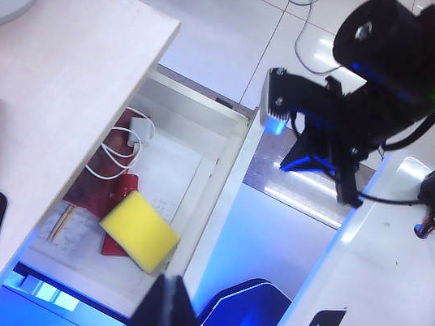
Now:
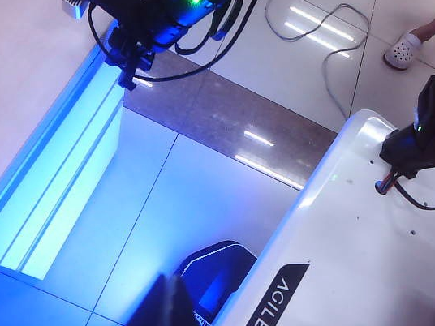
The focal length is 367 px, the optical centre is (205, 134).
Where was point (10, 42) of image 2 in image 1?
[57, 84]
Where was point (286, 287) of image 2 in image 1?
out of view
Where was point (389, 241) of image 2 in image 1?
[430, 288]
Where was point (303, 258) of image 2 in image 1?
[340, 304]
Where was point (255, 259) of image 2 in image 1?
[287, 301]
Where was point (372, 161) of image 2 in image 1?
[410, 204]
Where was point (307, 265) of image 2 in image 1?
[343, 312]
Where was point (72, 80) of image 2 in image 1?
[112, 119]
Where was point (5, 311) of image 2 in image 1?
out of view
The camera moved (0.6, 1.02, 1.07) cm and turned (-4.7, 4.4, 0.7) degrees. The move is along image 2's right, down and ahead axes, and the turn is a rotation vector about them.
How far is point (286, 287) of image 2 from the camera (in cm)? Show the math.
Match in image 1: out of view, so can't triangulate
Depth ~ 41.7 cm
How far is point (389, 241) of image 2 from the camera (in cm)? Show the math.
Match in image 1: (430, 288)
Lens distortion: small
Corrected for the turn = (430, 288) rotated by (4.7, -4.4, -0.7) degrees = (389, 246)
Parallax in y = 246 - 241 = 5 px, too small to triangulate
Depth ~ 47.9 cm
